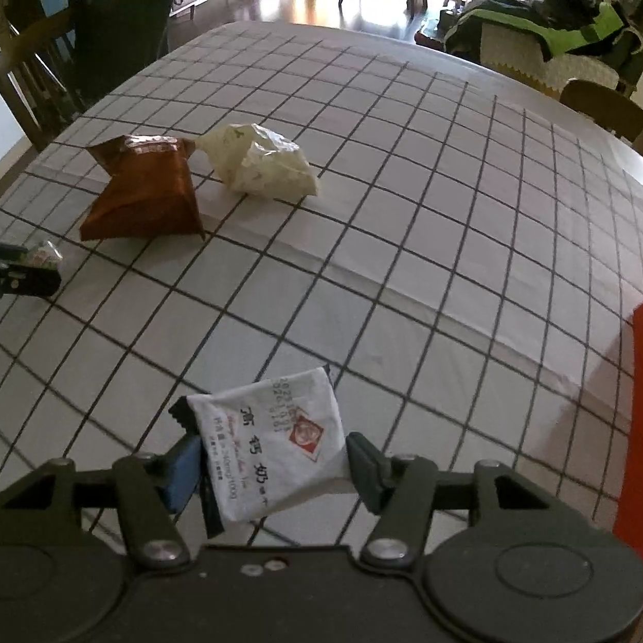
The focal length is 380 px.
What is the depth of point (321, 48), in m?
0.364
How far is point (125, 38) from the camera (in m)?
0.717
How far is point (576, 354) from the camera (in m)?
0.202
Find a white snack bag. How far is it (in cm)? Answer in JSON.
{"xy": [274, 437], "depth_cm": 13.1}
